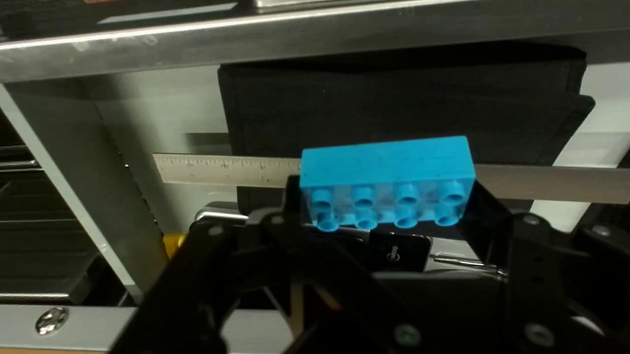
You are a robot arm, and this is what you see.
the blue brick at 387,162 or the pulled-out drawer at 196,47 nearer to camera -> blue brick
Tell me the actual length of the blue brick at 387,162. (Unit: cm) No need to be exact. Just the number. -> 7
The blue brick at 387,162: how wide? (Unit: cm) No need to be exact. Just the number. -> 3
